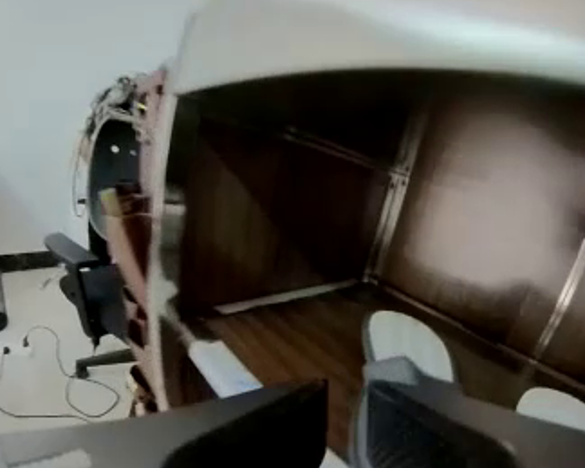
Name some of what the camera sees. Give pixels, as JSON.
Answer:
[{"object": "white slipper", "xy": [414, 346]}]

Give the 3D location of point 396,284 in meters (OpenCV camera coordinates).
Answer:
(0.209, 0.104, 0.520)

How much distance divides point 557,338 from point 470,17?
473 millimetres

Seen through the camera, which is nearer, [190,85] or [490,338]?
[190,85]

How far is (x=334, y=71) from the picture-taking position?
135 mm

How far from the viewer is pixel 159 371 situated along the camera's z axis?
1.007ft

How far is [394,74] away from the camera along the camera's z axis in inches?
4.62

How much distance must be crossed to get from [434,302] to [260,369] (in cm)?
37.9

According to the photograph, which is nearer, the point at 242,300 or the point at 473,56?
the point at 473,56

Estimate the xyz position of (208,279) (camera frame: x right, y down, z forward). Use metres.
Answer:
(-0.099, 0.052, 0.320)

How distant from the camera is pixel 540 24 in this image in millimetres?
62

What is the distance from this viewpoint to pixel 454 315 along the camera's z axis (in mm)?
426

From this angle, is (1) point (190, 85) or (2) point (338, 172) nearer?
(1) point (190, 85)

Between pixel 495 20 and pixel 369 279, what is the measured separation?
51.1cm

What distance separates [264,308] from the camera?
0.349 metres

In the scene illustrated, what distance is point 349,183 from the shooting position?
0.444m

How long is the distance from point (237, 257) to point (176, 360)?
0.147m

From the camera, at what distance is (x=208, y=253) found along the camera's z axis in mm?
313
